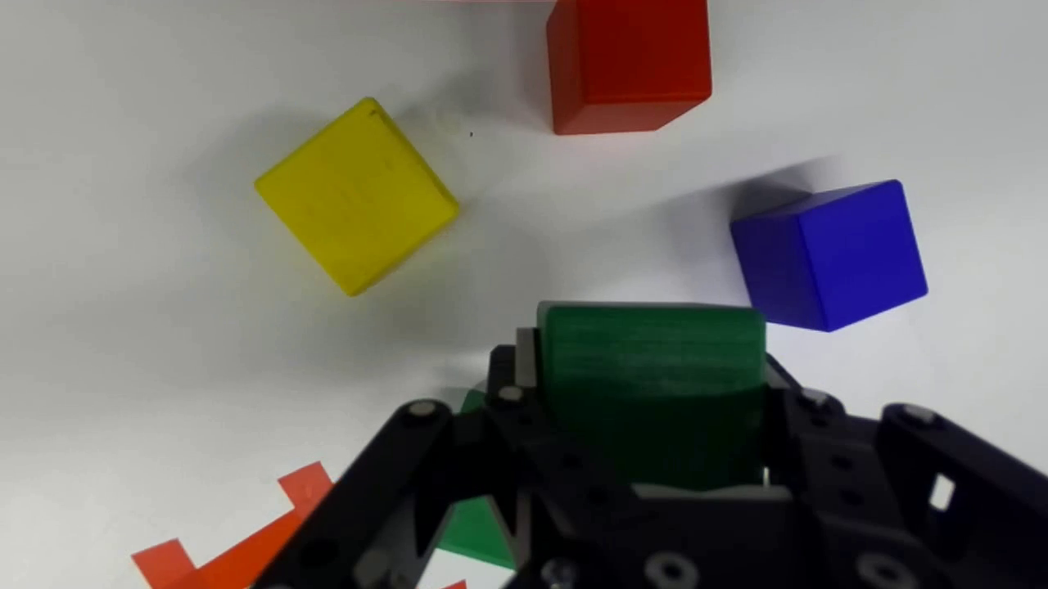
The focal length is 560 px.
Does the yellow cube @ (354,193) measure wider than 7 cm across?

No.

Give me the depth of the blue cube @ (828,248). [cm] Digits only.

21.9

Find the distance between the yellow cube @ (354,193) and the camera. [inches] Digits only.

7.4

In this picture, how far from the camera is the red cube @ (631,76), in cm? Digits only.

20.3

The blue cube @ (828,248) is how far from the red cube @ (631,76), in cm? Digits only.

10.2

